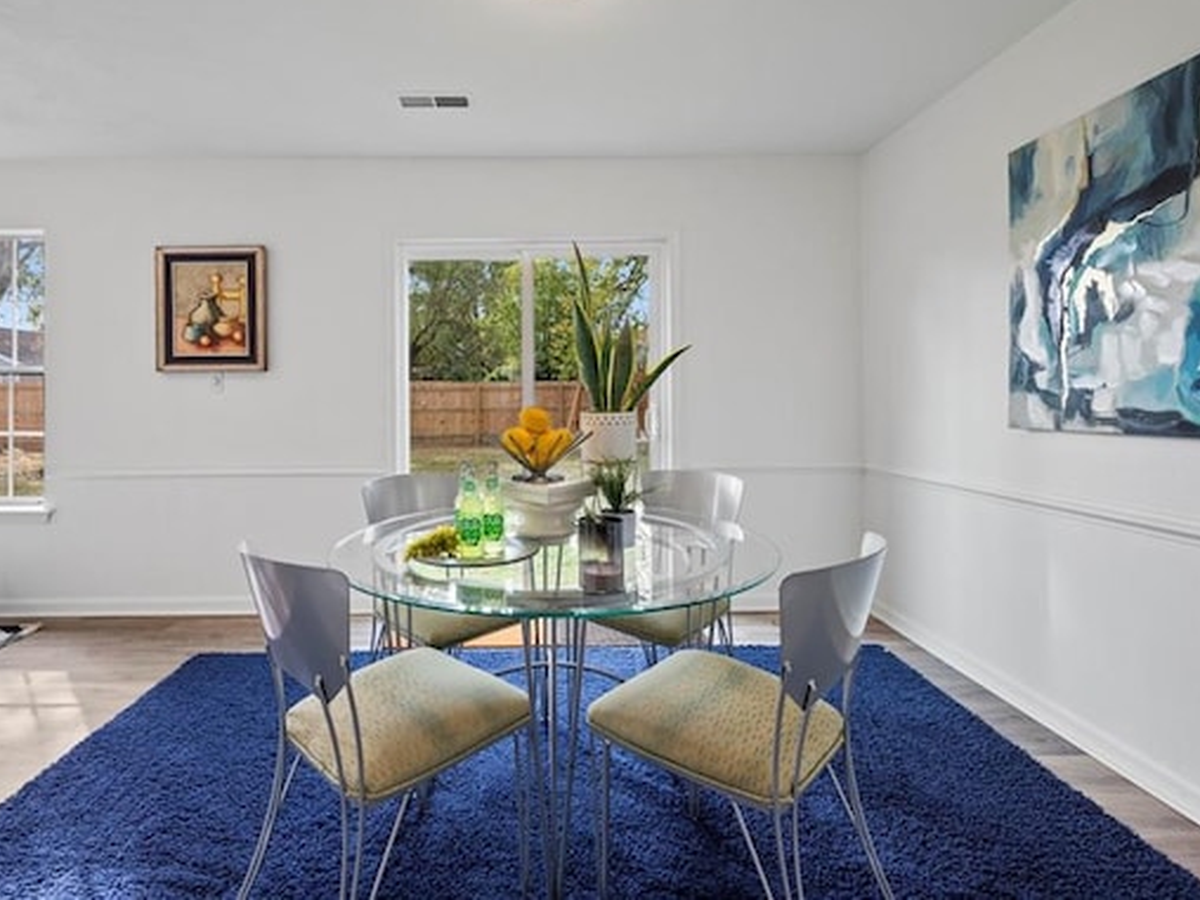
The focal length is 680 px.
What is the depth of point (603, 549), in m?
1.672
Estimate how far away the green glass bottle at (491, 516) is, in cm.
183.7
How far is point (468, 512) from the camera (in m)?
1.799
